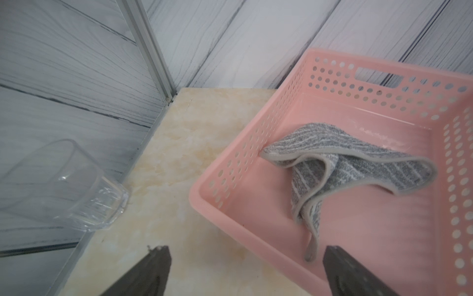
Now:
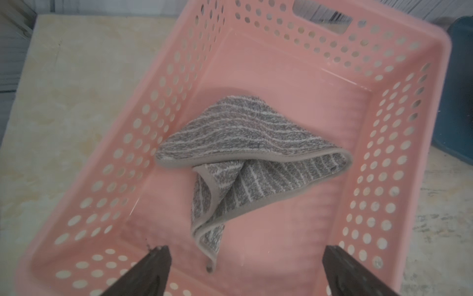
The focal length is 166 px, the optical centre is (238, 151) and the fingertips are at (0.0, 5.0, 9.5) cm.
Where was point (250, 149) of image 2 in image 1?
[343, 148]
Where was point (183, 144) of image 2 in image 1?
[282, 147]
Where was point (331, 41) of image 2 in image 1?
[387, 93]
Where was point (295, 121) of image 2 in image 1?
[369, 143]
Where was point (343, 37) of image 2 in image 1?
[397, 90]
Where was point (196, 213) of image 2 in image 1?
[303, 191]
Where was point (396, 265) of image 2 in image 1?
out of view
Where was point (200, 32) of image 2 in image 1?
[290, 91]
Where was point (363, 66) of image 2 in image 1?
[418, 109]
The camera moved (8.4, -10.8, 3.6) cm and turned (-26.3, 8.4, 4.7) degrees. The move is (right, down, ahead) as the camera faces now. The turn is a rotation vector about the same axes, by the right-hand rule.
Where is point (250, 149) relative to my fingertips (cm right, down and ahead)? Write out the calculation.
Match in image 1: (343, 148)
Lens distortion: small
Corrected for the turn = (343, 148) rotated by (26.3, -8.4, -4.7) degrees = (319, 60)
Disparity in y = 60 - 149 = -89 px
Pixels from centre = 60 - 151 = -91 px
Depth = (focal length · move down - pixels from centre · move ahead) / disparity = (166 · (-10.8) - (-91) · 3.6) / (-89) = (-1792.8 - (-327.6)) / (-89) = -1465.2 / (-89) = 16.5 cm
Right of the camera = (x - centre x) · depth / focal length = (250 - 238) · 16.5 / 166 = 1.2 cm
Down from the camera = (y - centre y) · depth / focal length = (149 - 151) · 16.5 / 166 = -0.2 cm
From the fingertips = (right, down, depth) - fingertips = (1.2, -0.2, 16.5) - (0.0, 5.0, 9.5) = (1.2, -5.2, 7.0) cm
Between the fingers? no
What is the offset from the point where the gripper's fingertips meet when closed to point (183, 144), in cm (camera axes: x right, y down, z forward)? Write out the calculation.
Match in image 1: (282, 147)
Lens distortion: small
Corrected for the turn = (282, 147) rotated by (26.3, -8.4, -4.7) degrees = (256, 62)
Disparity in y = 62 - 144 = -82 px
Pixels from centre = 62 - 151 = -89 px
Depth = (focal length · move down - pixels from centre · move ahead) / disparity = (166 · (-10.8) - (-89) · 3.6) / (-82) = (-1792.8 - (-320.4)) / (-82) = -1472.4 / (-82) = 18.0 cm
Right of the camera = (x - centre x) · depth / focal length = (183 - 238) · 18.0 / 166 = -6.0 cm
Down from the camera = (y - centre y) · depth / focal length = (144 - 151) · 18.0 / 166 = -0.8 cm
From the fingertips = (right, down, depth) - fingertips = (-6.0, -0.8, 18.0) - (0.0, 5.0, 9.5) = (-6.0, -5.8, 8.5) cm
Between the fingers? no
